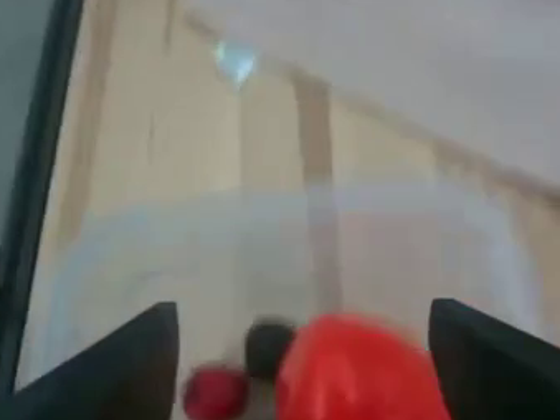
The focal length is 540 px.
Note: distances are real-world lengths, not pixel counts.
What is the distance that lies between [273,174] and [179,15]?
0.122 metres

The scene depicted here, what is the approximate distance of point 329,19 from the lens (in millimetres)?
281

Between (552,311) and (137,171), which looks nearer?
(552,311)

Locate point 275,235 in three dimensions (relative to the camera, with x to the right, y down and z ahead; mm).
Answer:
(-2, 11, 233)

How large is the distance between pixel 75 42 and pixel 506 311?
270 mm

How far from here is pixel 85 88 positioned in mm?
295

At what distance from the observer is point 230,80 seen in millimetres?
276

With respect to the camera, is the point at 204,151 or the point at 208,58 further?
the point at 208,58

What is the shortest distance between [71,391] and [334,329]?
0.101m

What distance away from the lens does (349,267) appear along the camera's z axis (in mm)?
221

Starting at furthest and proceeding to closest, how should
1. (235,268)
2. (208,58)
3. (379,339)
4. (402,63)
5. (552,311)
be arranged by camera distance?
(208,58), (402,63), (235,268), (552,311), (379,339)

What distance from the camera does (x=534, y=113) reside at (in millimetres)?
234

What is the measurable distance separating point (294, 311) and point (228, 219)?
53mm

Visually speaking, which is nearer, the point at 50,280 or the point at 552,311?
the point at 552,311

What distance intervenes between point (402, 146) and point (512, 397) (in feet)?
0.565

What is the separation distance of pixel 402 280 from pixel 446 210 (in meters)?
0.035

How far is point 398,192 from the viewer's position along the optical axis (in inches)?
9.10

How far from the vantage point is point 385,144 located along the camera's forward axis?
243 mm

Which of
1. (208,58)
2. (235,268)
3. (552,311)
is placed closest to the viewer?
(552,311)

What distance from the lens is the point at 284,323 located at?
0.704ft

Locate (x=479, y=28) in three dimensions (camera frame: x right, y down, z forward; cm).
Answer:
(9.3, -8.4, 25.8)

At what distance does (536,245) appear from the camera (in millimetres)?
211

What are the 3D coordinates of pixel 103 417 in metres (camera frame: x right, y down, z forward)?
(-0.022, 0.026, 0.065)
